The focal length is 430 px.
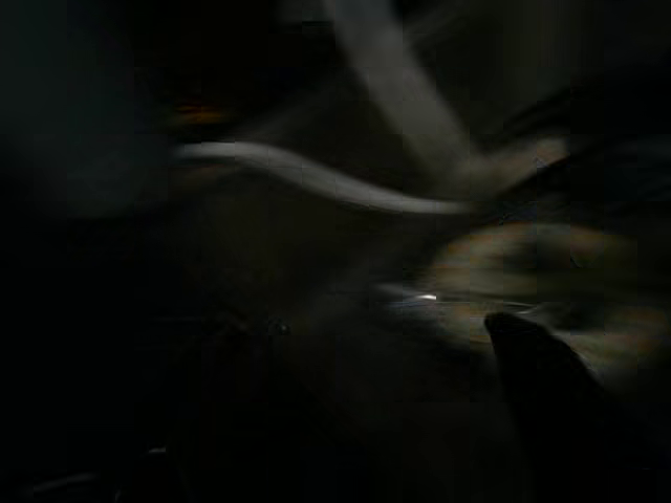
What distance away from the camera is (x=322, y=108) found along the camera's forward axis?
39.0 centimetres

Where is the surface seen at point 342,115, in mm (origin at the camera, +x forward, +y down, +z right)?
(400, -128, 4)

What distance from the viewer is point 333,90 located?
1.289ft

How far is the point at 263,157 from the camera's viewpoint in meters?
0.36

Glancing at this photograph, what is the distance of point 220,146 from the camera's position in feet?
1.14

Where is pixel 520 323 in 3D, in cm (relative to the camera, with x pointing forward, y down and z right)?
(9.8, 1.6, 4.2)

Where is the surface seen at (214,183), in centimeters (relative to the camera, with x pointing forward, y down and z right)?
(34.6, -5.6, -9.9)

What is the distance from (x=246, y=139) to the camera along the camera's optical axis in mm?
366

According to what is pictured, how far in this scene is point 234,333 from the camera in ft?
0.34

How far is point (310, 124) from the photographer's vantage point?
15.25 inches

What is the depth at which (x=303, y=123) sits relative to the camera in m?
0.38

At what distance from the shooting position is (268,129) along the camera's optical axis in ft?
1.22

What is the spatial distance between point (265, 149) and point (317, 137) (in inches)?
2.01
